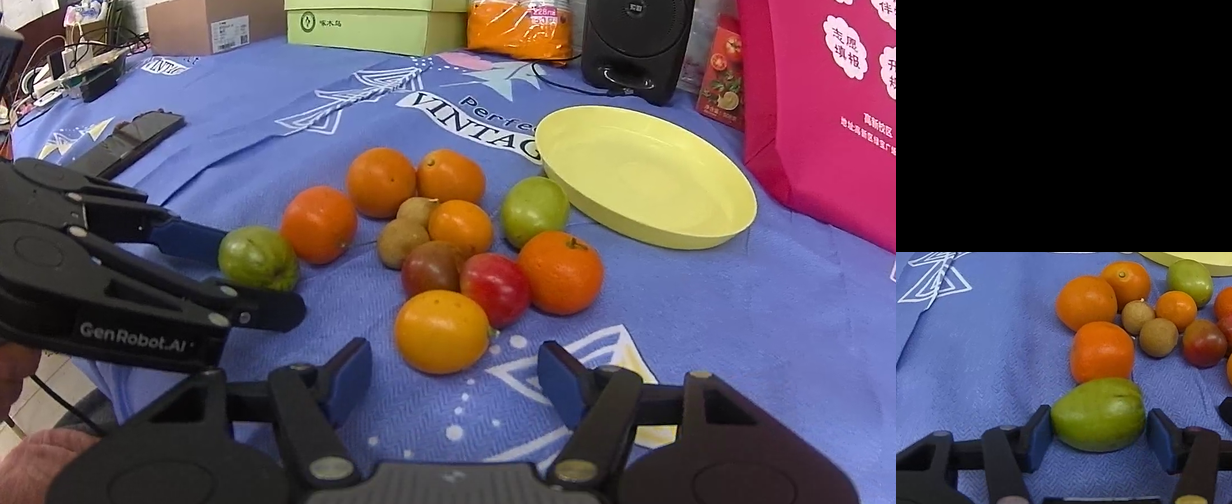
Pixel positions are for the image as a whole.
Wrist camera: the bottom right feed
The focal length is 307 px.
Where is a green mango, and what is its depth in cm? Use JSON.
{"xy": [1097, 414], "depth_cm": 13.6}
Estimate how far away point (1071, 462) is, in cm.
14.5
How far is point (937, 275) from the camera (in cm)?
26.1
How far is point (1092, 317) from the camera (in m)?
0.20
